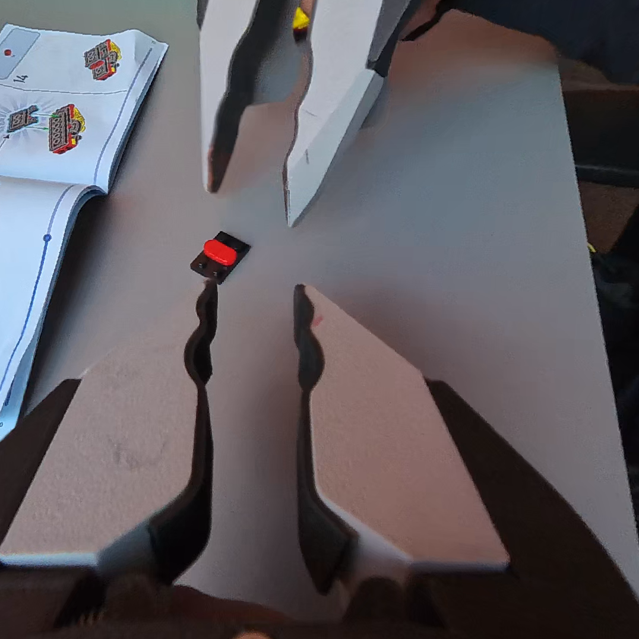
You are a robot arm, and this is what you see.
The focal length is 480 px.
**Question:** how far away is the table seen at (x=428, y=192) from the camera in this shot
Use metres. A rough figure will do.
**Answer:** 0.26 metres.

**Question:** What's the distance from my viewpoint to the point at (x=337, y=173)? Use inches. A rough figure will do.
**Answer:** 10 inches.

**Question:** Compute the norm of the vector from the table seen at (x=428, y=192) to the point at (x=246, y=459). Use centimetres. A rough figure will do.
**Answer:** 17 centimetres.

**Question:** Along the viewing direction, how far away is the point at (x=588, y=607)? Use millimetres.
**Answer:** 63 millimetres.

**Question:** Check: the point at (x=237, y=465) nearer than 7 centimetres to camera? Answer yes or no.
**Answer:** No.

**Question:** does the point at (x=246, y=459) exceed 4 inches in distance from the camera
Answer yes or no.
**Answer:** Yes.

